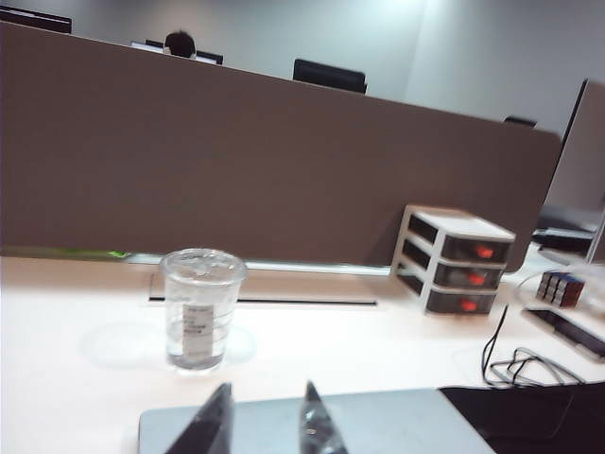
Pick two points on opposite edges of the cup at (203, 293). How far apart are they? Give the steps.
Real span ≈ 13.5 cm
Edge pixels: (203, 249), (203, 370)
Span in pixels = 370 - 249 = 121 px
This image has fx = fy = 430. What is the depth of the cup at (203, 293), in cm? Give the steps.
Depth = focal length · real span / span in pixels = 430 · 13.5 / 121 = 48.0 cm
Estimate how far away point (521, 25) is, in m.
3.235
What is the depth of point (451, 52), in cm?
382.2
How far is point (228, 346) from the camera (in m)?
0.540
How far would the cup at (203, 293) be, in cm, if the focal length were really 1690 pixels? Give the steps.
Depth = focal length · real span / span in pixels = 1690 · 13.5 / 121 = 188.6 cm
